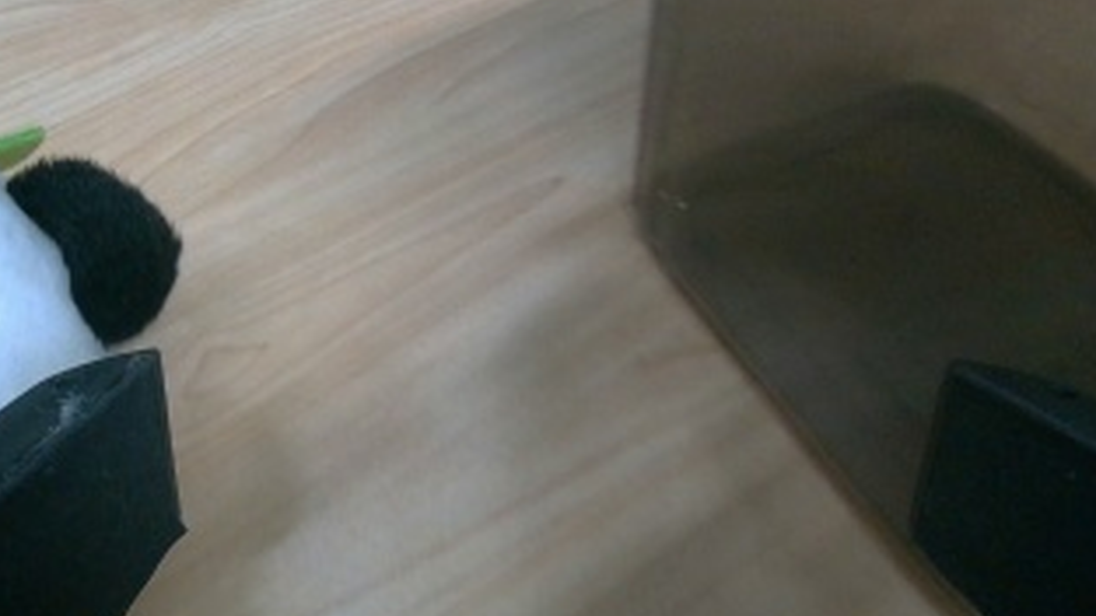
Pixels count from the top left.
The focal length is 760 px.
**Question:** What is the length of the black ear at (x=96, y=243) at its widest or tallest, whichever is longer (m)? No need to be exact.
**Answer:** around 0.03 meters

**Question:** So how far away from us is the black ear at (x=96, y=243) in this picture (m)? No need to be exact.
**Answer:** About 0.12 meters.

